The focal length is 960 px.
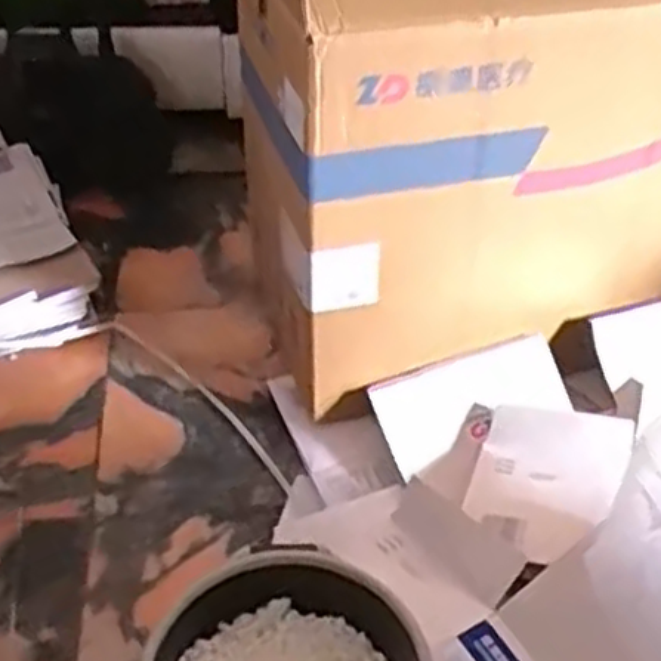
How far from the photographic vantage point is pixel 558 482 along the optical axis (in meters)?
1.17

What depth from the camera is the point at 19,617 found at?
1.11 m

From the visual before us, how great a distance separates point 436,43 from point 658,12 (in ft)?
0.87

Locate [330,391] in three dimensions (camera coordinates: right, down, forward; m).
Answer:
(0.000, 0.079, 1.268)

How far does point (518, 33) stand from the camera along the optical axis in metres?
1.05

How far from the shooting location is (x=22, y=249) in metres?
1.40

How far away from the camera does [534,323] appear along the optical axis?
1294 mm

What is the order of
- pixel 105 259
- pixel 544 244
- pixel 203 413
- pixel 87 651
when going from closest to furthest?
pixel 87 651, pixel 544 244, pixel 203 413, pixel 105 259

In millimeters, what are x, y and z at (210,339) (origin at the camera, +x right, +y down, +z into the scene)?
(-183, 12, 1471)

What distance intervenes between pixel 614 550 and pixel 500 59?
0.59m

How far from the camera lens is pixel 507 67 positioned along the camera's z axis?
1065 mm

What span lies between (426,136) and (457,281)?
21.3 cm

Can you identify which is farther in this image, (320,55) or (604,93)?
(604,93)

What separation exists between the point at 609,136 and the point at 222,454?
0.65 meters

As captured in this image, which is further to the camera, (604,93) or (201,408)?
(201,408)

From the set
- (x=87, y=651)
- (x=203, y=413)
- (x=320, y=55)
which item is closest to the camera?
(x=320, y=55)

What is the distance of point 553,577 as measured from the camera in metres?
1.01

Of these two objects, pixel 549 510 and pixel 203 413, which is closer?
pixel 549 510

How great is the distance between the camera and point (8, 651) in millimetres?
1085

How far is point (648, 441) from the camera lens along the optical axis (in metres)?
0.75

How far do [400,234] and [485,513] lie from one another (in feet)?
1.12

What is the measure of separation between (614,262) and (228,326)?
583 mm

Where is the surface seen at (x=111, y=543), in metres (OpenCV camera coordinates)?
(-0.264, 0.256, 1.178)
